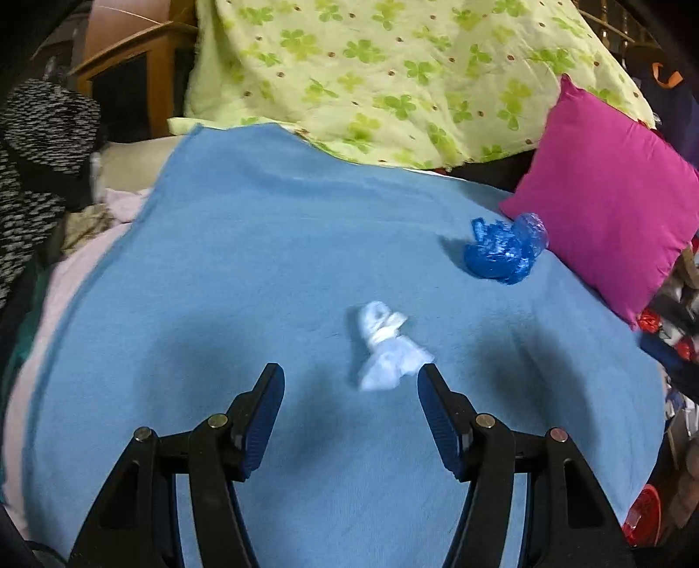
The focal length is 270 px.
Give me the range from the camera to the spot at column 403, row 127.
Approximately 66 centimeters.

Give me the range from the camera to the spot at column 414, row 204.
Approximately 42 centimeters.

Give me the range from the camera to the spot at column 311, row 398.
Approximately 19 centimeters.

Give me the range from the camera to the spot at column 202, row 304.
Approximately 23 centimeters.

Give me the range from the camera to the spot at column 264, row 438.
Approximately 8 centimeters.

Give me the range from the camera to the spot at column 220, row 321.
Approximately 22 centimeters.

